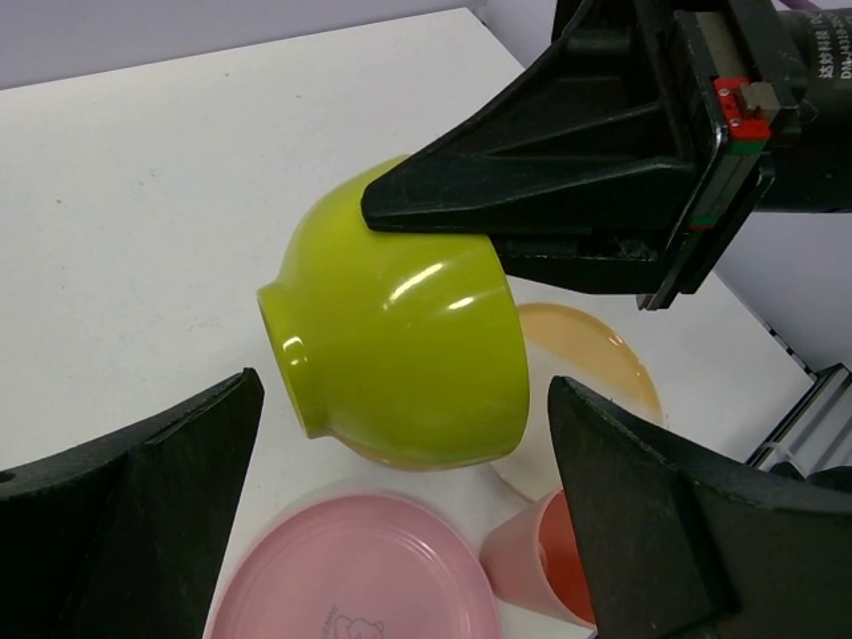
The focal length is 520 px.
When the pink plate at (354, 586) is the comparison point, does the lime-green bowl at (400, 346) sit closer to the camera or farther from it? Closer.
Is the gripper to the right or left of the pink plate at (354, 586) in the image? Right.
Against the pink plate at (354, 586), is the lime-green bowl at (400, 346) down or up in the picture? Up.
